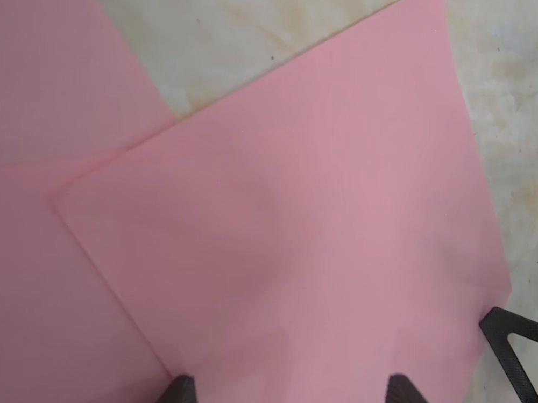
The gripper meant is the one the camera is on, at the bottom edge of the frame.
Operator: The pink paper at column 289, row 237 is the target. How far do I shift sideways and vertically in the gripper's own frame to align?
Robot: Left 1 millimeter, up 22 millimeters
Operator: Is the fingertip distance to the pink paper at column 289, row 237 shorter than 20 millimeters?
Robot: No
